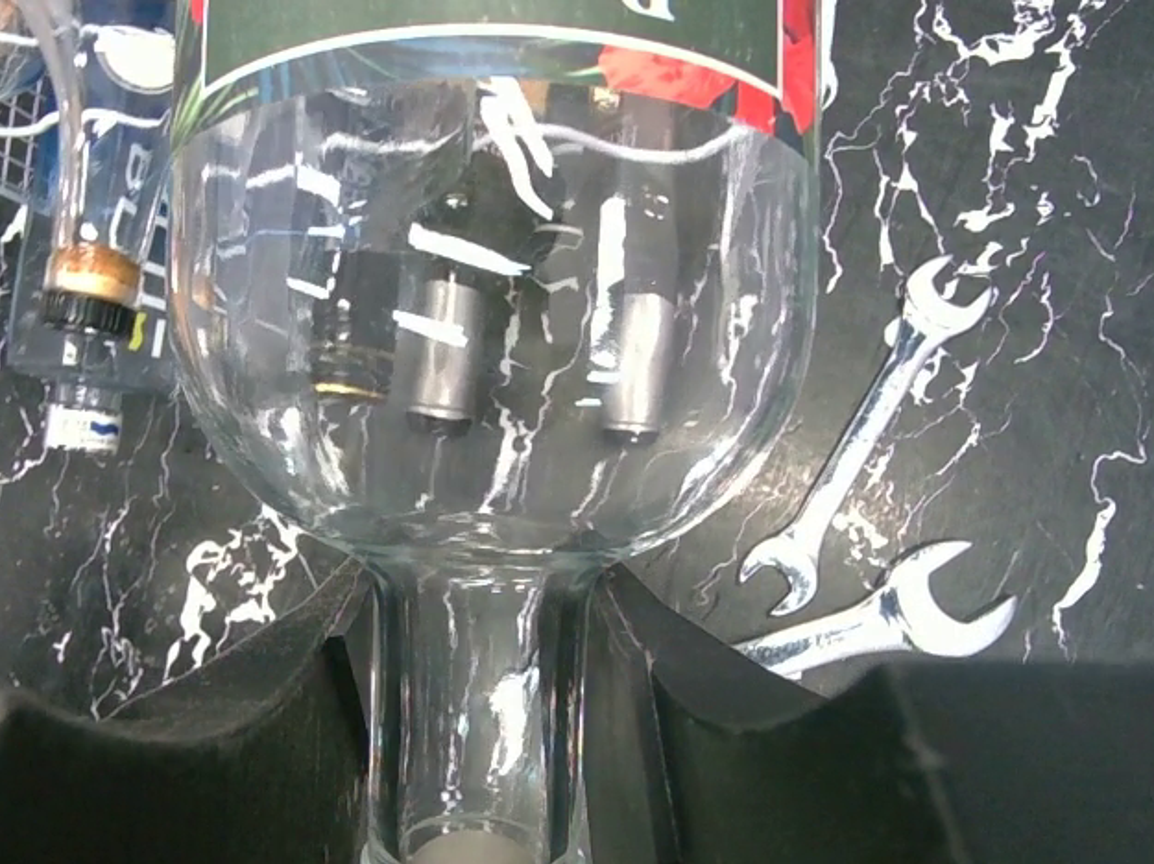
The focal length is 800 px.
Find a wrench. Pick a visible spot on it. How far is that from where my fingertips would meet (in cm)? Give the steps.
Where the fingertips would meet: at (486, 554), depth ≈ 14.9 cm
Wrench: at (937, 322), depth ≈ 34.7 cm
Ahead = object depth − fingertip depth = 34.7 − 14.9 = 19.8 cm
Right of the fingertips ≈ 19.4 cm
Down from the fingertips ≈ -7.6 cm
Straight-line distance = √(ahead² + right² + down²) = √(19.8² + 19.4² + (-7.6)²) = 28.7 cm
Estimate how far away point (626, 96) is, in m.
0.085
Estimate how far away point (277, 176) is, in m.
0.088
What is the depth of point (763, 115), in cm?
9.3
